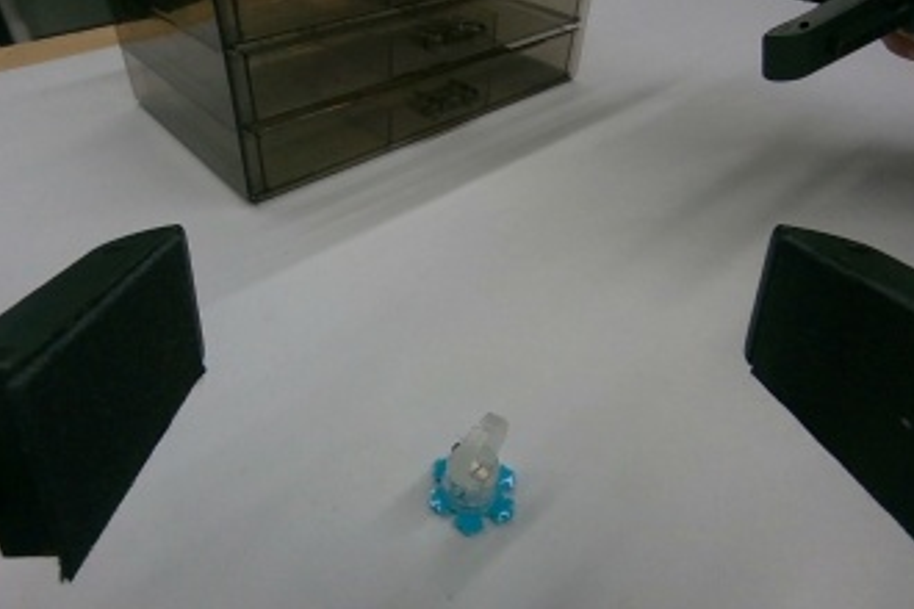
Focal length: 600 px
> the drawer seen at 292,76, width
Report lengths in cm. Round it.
3
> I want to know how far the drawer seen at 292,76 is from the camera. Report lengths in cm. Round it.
25
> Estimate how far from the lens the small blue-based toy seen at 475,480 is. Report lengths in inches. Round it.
6
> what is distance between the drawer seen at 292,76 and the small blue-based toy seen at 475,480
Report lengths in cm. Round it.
18
